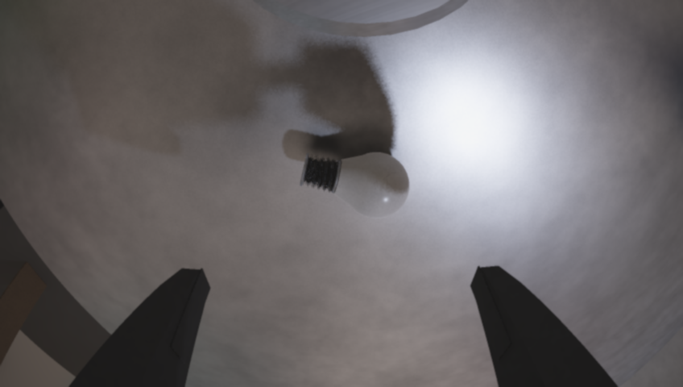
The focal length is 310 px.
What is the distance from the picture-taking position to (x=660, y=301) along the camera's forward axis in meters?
0.245

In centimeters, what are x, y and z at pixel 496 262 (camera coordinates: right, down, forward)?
(9.6, 4.3, 17.2)

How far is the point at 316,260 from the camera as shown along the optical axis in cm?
16.8

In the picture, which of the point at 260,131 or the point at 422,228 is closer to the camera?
the point at 260,131

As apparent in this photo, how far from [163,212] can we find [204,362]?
0.639 ft

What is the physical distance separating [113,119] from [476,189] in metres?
0.183

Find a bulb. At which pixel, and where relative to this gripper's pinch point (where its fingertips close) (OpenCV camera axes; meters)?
[362, 181], offset (0.008, -0.031, 0.022)

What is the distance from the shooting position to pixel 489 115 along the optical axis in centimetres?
12.1

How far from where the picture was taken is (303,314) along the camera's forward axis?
19.9 cm

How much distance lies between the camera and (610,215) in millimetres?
154

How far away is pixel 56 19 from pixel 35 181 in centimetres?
11.7

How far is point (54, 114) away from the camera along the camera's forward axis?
114 mm

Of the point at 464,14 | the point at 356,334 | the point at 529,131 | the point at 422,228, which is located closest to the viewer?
the point at 464,14

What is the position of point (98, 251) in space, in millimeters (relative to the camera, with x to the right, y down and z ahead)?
(-174, 41, 171)

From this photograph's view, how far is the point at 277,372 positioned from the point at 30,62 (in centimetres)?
31.3

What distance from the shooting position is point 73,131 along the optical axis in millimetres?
121

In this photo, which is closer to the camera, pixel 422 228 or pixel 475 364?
pixel 422 228

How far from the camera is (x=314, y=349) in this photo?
0.749 ft
